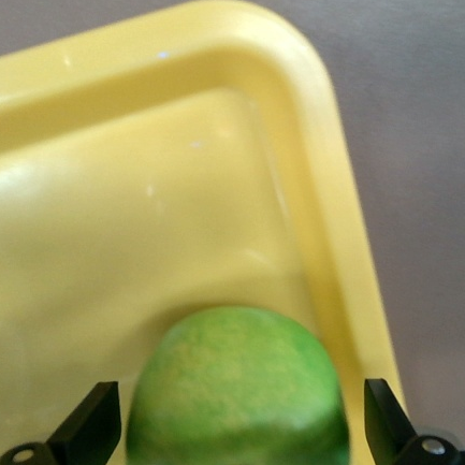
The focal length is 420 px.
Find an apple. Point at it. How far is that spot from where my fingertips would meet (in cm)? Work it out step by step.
Where the fingertips would meet: at (242, 388), depth: about 16.4 cm
Apple: at (237, 400), depth: about 12.1 cm
Ahead = object depth - fingertip depth = 12.1 - 16.4 = -4.3 cm
Right of the fingertips: about 0.1 cm
Down from the fingertips: about -1.2 cm
Straight-line distance = sqrt(ahead^2 + right^2 + down^2) = sqrt((-4.3)^2 + 0.1^2 + (-1.2)^2) = 4.5 cm
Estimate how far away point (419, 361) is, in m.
0.204
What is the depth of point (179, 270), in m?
0.173
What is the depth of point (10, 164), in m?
0.155
